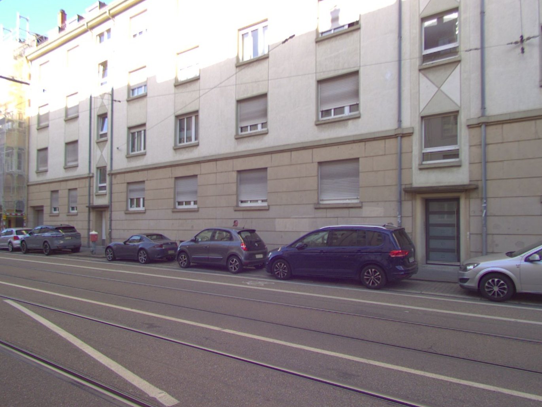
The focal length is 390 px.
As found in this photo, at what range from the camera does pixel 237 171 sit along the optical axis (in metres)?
18.2

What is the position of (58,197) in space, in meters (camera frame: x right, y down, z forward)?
(-15.15, -0.40, 26.92)

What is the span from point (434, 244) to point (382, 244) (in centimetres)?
440

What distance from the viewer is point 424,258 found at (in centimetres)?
1381

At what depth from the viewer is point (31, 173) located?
2936cm

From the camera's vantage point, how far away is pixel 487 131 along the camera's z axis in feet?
42.3

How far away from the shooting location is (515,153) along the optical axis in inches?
491

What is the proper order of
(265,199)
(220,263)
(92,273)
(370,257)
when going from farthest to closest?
(265,199)
(220,263)
(92,273)
(370,257)

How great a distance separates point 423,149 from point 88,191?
798 inches

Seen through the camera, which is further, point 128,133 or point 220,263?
point 128,133

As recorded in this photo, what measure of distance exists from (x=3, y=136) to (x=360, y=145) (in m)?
27.3

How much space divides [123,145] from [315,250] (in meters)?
16.1

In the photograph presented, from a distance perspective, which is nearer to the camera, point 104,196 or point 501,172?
point 501,172

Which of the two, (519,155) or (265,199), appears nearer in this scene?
(519,155)

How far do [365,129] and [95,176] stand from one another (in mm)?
17630

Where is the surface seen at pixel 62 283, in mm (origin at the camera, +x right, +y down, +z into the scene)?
(-5463, 2024, 9830)

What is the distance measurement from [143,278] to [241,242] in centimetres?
359

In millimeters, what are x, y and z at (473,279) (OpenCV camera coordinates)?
(4583, 1687, 9399)

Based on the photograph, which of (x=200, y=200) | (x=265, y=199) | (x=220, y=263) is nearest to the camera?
(x=220, y=263)

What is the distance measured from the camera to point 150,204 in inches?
842

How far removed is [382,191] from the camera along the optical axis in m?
14.5

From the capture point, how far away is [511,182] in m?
12.5

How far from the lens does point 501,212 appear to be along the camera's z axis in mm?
12578
